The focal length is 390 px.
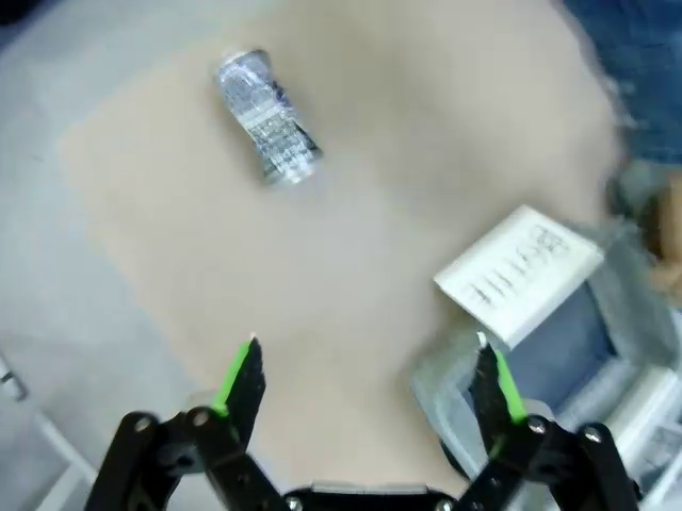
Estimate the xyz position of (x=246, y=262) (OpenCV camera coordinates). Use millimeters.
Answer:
(-81, 1, 324)

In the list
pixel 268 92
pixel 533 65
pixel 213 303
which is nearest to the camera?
pixel 268 92

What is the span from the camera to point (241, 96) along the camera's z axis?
0.901 ft

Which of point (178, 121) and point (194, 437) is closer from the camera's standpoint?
point (194, 437)

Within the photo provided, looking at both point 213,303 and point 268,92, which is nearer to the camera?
point 268,92

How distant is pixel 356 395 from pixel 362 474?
9.3 centimetres

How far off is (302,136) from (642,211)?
39.1cm

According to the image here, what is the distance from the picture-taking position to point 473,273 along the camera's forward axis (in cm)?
33.8

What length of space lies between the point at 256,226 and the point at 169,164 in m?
0.095

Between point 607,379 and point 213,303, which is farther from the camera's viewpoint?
point 607,379

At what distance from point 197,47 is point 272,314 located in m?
0.256

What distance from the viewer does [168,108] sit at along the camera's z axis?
0.302 metres

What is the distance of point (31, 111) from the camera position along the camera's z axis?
0.273 m

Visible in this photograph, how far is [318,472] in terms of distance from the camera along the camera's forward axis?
0.346 m

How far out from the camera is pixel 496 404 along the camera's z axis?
0.111 m

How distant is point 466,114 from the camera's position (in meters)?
0.359

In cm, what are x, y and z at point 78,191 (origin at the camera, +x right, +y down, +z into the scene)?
(-23.7, -6.3, 28.9)

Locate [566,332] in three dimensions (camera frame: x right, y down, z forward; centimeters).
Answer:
(26.6, 8.5, 39.9)

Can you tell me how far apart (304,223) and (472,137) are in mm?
190

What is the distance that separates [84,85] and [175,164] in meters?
0.133

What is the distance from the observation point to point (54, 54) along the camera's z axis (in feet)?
0.894

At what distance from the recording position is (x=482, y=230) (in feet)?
1.211

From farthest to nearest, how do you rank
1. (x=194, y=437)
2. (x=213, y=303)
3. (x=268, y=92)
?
(x=213, y=303)
(x=268, y=92)
(x=194, y=437)
